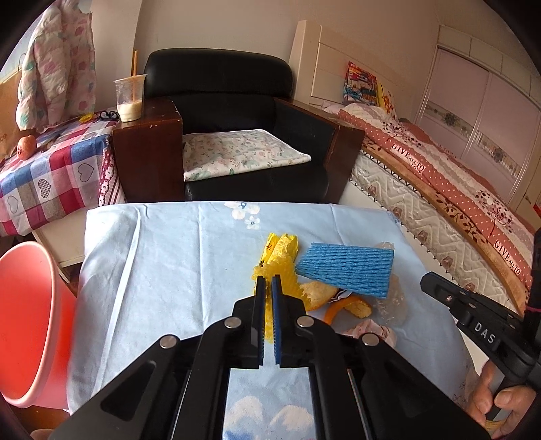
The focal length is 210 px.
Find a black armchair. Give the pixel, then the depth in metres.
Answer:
[231,111], 0.887 metres

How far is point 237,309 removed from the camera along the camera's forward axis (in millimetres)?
92

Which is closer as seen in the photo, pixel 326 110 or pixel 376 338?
pixel 376 338

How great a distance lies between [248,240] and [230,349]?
0.680ft

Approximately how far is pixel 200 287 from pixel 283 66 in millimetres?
1238

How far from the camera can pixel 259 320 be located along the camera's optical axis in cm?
8.3

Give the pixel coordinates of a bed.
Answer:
(456, 190)

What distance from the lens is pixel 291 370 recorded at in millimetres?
164

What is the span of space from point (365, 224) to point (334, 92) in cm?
129.2

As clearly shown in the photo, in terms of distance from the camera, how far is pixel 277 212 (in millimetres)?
311

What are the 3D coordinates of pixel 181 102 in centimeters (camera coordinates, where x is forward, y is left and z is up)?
(75.2, 39.5, 57.5)

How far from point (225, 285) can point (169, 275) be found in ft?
0.214

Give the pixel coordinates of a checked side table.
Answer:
[51,176]

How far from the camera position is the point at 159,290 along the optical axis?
19.7 centimetres

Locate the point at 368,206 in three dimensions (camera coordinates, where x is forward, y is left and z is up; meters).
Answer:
(0.898, -0.465, 0.109)

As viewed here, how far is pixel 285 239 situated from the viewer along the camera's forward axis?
0.253 m

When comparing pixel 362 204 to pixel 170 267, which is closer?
pixel 170 267

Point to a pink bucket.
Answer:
(30, 322)

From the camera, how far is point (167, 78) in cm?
66.9

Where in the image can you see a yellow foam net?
(276, 264)

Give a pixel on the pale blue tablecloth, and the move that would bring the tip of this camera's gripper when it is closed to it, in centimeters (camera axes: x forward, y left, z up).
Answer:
(152,254), offset (9.4, 14.1, 0.5)

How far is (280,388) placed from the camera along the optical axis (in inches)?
5.88

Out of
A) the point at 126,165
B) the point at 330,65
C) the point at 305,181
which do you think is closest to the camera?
the point at 126,165
